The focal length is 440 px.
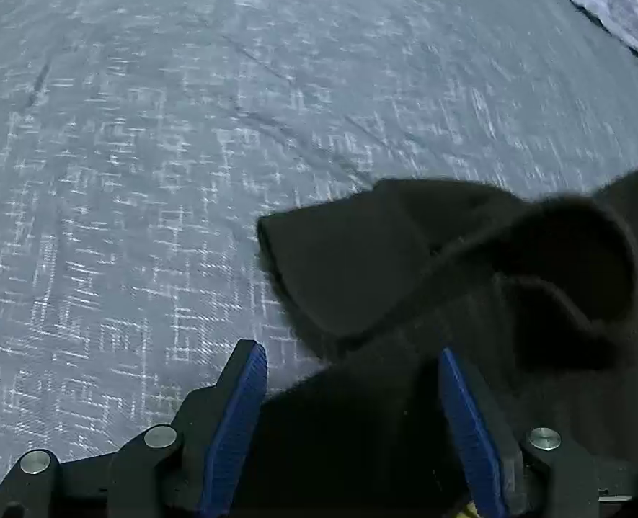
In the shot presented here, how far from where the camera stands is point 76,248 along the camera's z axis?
0.660 feet

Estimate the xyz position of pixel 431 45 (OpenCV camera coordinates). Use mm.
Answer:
(88, -169, 319)

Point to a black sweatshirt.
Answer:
(566, 262)

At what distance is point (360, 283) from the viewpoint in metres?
0.194

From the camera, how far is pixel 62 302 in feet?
0.618

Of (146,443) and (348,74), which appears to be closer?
(146,443)

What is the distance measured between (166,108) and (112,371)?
156 mm

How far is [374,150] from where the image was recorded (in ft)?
0.851

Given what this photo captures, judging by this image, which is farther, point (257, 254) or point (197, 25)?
point (197, 25)

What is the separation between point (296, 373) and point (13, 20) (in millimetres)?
352

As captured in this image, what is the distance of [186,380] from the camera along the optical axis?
0.615 ft

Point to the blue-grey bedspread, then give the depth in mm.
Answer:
[62,103], 239 mm

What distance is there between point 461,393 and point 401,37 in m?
0.305

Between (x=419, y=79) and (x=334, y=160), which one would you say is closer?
(x=334, y=160)

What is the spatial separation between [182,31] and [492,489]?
324mm

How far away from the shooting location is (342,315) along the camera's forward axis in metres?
0.191

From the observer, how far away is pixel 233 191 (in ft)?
0.758

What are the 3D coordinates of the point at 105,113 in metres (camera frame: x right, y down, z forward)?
(-0.131, -0.086, 0.241)

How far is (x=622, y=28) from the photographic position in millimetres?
412
